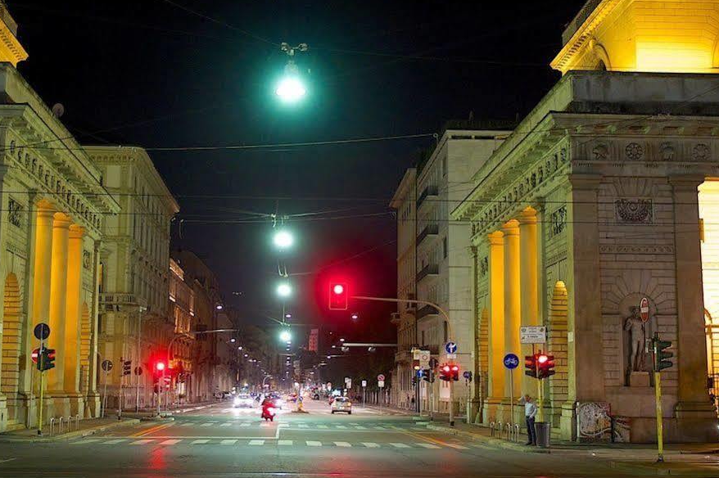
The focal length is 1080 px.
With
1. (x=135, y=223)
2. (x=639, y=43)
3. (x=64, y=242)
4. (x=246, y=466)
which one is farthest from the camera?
(x=135, y=223)

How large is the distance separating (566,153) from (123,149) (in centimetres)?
3785

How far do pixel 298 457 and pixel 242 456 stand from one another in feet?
4.68

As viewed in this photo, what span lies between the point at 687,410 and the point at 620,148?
866cm

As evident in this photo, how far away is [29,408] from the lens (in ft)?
125

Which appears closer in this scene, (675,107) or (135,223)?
(675,107)

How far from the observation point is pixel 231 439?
119 ft

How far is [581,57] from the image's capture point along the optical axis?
45.6 metres

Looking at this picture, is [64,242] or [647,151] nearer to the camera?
[647,151]

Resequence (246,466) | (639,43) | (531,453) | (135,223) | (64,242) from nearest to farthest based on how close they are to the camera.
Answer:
(246,466) < (531,453) < (639,43) < (64,242) < (135,223)

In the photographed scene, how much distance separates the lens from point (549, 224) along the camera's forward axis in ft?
129

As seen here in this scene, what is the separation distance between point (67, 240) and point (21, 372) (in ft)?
32.0

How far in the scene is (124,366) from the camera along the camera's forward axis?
60.0 m

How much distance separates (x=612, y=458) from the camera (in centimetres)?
2831

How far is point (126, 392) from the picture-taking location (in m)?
68.8

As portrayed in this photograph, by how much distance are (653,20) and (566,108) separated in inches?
208

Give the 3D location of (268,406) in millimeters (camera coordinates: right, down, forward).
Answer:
(-4640, 8422, 54520)

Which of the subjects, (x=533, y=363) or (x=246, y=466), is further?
(x=533, y=363)

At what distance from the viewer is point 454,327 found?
7105cm

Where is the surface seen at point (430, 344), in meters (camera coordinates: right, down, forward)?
(5.00, 7.58, 78.36)

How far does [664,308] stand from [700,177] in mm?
4543

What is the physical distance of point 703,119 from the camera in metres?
36.4

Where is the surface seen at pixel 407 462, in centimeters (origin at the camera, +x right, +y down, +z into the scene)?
(112, 536, 2631)
